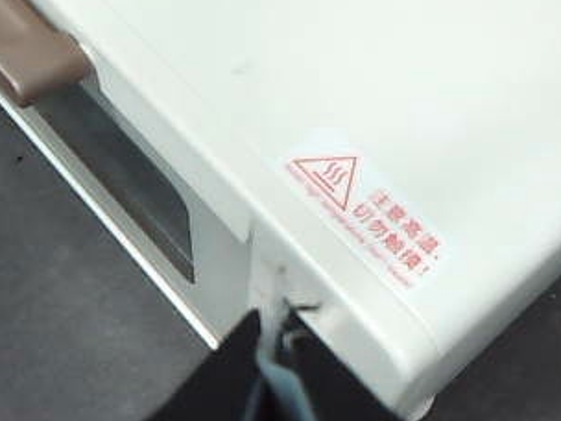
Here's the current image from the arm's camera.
how much further is the surface at <28, 412> than the surface at <185, 205> from the cam -> Around 109 millimeters deeper.
how much further is the surface at <185, 21> than the surface at <312, 336> from the cam -> Around 141 millimeters deeper.
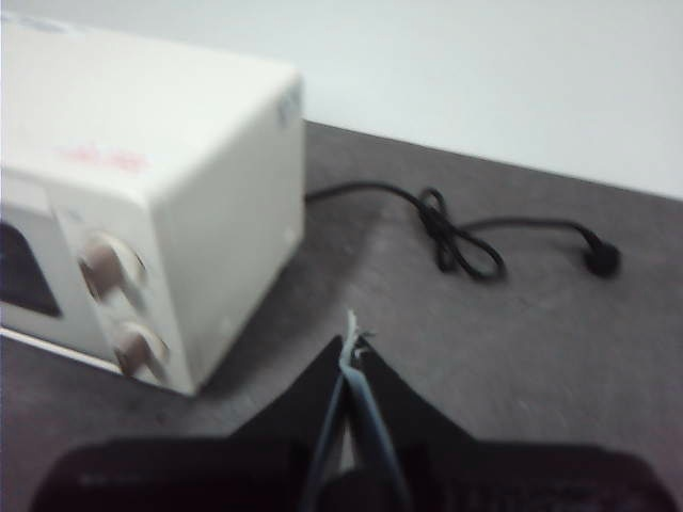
how much further is the surface at <630, 298> than the surface at <13, 230> from the cam -> Around 218 millimeters deeper.
